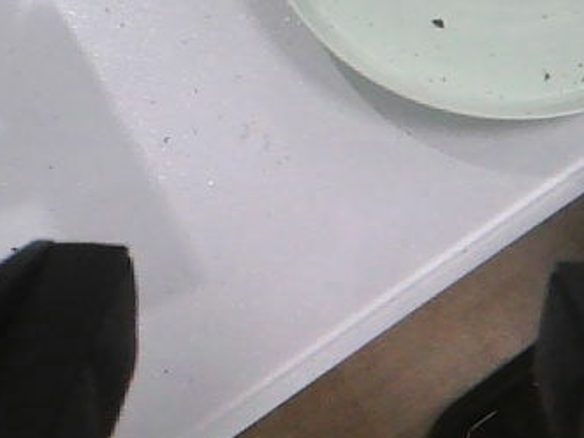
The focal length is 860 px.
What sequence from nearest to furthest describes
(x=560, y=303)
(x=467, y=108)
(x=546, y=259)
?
(x=560, y=303), (x=467, y=108), (x=546, y=259)

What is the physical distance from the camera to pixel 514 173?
0.976 feet

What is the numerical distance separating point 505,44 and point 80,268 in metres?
0.227

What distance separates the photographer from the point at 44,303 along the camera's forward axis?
0.101 metres

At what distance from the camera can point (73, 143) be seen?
1.035 feet

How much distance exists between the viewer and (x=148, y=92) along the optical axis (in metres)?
0.315

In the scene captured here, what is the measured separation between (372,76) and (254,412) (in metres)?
0.119

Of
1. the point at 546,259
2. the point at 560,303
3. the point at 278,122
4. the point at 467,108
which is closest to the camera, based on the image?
the point at 560,303

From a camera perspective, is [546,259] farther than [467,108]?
Yes

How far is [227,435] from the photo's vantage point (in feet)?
0.975

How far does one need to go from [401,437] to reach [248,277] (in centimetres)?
80.2

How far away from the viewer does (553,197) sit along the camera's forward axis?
11.73 inches

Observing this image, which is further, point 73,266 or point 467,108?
point 467,108

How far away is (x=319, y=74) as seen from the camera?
12.19 inches

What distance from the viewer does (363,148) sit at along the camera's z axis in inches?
11.99

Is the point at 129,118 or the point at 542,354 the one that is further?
the point at 129,118

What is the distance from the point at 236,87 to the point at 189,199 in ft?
0.144

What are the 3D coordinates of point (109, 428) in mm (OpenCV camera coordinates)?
(-21, 24, 108)

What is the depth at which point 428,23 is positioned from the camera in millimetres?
303

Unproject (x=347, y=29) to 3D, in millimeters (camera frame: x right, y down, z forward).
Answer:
(20, -68, 305)

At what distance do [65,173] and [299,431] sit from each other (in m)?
0.804

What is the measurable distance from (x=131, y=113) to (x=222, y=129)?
0.034m

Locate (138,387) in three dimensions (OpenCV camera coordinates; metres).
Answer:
(-0.051, 0.056, 0.302)
